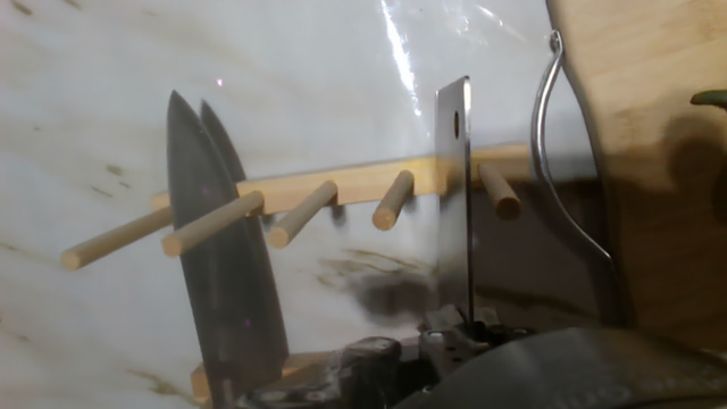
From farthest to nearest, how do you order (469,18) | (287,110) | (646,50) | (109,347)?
(109,347), (287,110), (469,18), (646,50)

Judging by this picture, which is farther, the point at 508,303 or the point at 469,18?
the point at 508,303

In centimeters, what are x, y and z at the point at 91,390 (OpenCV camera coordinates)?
(-18.7, 12.2, 34.5)

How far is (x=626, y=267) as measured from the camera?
0.267 metres

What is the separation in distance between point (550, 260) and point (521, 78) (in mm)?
101

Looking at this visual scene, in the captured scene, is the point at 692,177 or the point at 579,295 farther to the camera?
the point at 579,295

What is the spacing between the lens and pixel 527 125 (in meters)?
0.277

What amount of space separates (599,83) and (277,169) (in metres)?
0.177

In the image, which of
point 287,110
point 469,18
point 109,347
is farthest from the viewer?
point 109,347

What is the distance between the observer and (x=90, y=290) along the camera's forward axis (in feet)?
1.086

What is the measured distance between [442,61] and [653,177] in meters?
0.122

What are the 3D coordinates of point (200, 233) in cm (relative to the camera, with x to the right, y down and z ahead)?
(-7.0, 1.1, 21.2)

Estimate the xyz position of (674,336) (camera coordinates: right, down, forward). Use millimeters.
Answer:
(158, 67, 269)

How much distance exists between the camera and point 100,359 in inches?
13.37

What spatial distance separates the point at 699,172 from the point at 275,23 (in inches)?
9.15

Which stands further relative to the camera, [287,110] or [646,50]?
[287,110]

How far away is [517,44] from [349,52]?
9.0 centimetres

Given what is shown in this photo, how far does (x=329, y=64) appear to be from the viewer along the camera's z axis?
286mm

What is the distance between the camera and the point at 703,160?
0.252m

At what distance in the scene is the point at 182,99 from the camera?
0.267m

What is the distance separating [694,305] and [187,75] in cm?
30.1

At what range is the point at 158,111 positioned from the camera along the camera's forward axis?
0.995 feet

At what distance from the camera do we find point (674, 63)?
0.806ft
